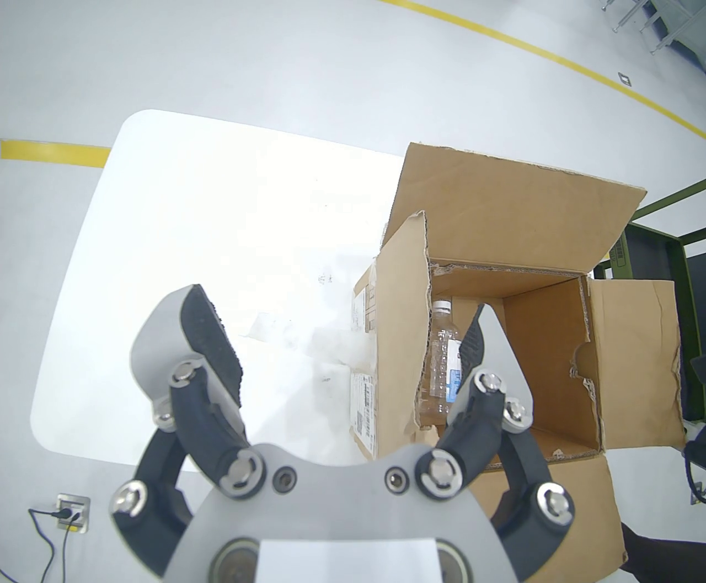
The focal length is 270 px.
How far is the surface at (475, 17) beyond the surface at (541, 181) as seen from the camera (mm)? The gap is 1348 millimeters.
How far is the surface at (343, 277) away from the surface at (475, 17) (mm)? Roughly 2339 millimeters.
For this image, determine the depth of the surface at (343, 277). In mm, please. 462 millimeters or so.
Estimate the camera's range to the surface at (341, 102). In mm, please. It's 1271 millimeters away.
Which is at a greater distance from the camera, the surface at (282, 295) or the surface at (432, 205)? the surface at (282, 295)
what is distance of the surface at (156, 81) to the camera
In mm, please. It's 1120 millimeters away.
